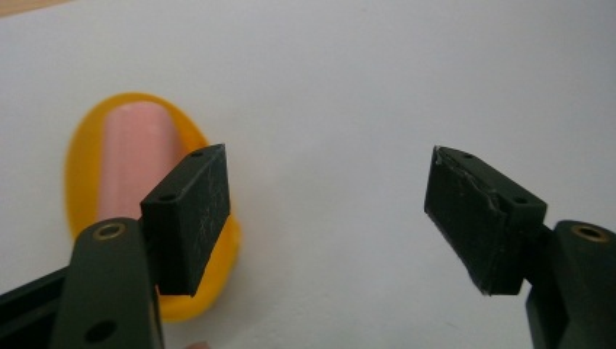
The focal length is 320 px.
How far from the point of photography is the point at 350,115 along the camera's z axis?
256 millimetres

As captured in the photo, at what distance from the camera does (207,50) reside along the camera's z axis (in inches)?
10.69

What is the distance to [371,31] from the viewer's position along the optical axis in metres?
0.309

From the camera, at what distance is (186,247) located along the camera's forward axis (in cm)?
7.9

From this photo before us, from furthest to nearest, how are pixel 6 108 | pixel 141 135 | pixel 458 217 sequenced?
pixel 6 108 → pixel 141 135 → pixel 458 217

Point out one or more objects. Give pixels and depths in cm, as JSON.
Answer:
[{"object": "pale pink ridged insert", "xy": [131, 175], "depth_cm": 12.4}]

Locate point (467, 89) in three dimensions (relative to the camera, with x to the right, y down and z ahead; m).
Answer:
(0.144, -0.077, 0.285)

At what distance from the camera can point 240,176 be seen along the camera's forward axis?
218 mm

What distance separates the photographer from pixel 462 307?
19.4 cm

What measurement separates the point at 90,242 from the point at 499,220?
95mm

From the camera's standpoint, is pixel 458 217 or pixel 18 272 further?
pixel 18 272

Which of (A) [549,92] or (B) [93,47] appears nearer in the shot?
(B) [93,47]

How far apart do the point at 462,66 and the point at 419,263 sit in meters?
0.201

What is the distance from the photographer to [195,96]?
0.807 ft

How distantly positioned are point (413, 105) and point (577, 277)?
0.748 ft

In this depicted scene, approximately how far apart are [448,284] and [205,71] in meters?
0.240

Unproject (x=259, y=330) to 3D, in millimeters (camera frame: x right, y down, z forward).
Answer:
(-27, 87, 175)

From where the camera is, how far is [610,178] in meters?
0.256
